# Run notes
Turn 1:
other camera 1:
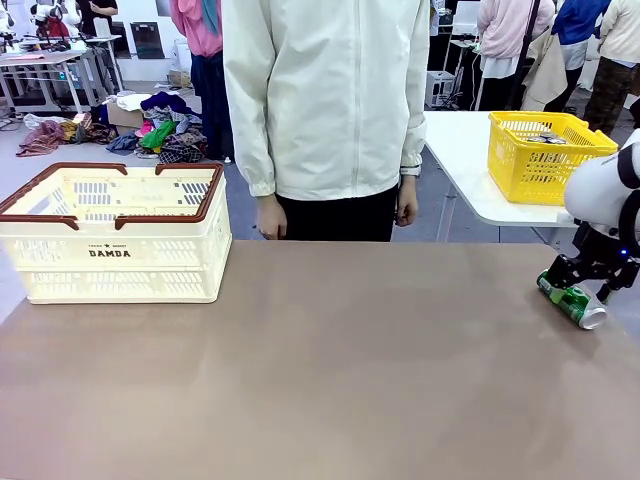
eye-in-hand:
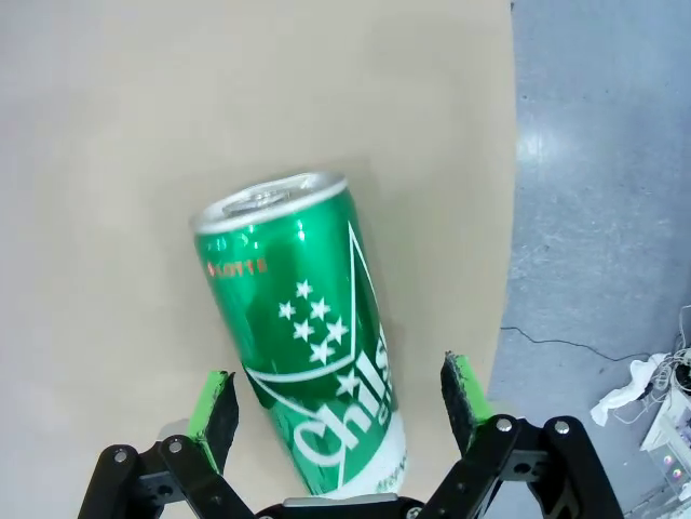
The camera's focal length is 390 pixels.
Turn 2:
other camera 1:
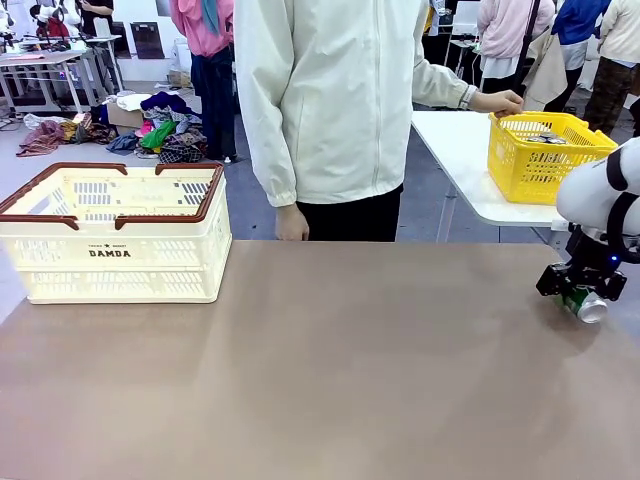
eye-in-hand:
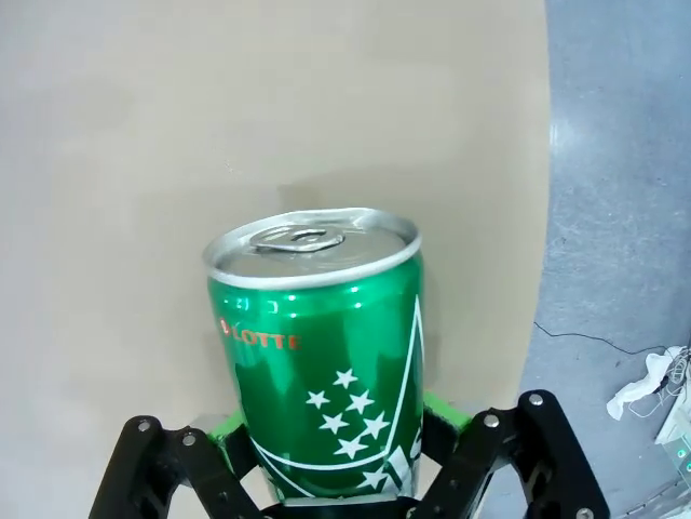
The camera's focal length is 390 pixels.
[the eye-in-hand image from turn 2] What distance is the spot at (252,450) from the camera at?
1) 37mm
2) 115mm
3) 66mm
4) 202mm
2) 115mm
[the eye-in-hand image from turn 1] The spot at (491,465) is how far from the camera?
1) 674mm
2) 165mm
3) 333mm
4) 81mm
4) 81mm
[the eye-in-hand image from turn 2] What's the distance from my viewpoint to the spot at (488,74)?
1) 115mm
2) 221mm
1) 115mm
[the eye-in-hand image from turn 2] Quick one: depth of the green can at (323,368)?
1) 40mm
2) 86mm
2) 86mm
